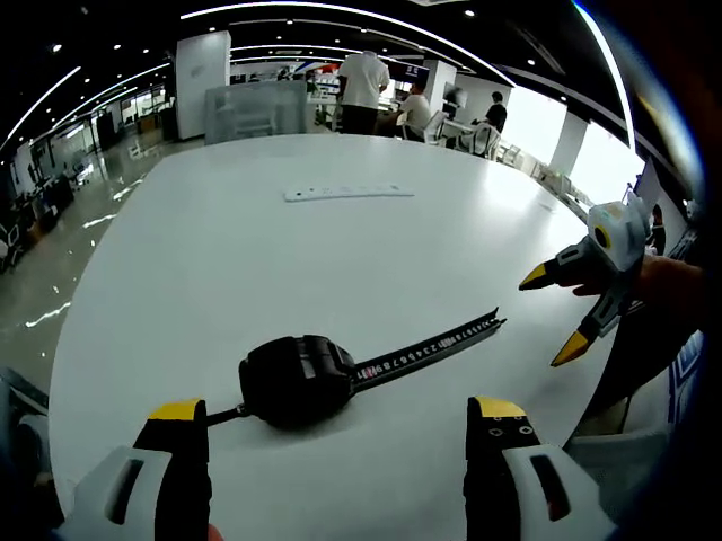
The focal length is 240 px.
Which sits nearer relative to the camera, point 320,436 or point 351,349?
point 320,436

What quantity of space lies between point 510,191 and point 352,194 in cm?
74.0

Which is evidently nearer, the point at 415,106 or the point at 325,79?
the point at 415,106

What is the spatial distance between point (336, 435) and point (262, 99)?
113.5 centimetres

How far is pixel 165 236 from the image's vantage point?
12.67 inches

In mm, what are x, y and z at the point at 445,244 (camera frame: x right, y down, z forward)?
(172, -72, 394)

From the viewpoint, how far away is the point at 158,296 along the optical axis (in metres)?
0.244

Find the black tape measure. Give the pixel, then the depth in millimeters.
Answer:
[299,378], 136 millimeters

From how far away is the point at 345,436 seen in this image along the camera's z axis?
18.1cm

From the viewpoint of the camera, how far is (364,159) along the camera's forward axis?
647 millimetres

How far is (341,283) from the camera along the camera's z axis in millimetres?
300

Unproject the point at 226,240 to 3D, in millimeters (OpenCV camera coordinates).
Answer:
(-184, -68, 329)

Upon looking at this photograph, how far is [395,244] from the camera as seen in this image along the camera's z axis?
0.371 metres

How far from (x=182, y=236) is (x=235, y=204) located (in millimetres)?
120

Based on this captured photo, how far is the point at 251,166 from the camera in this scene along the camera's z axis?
1.750ft

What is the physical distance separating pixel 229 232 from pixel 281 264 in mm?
118

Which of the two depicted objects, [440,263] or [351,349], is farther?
[440,263]

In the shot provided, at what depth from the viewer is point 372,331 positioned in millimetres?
258
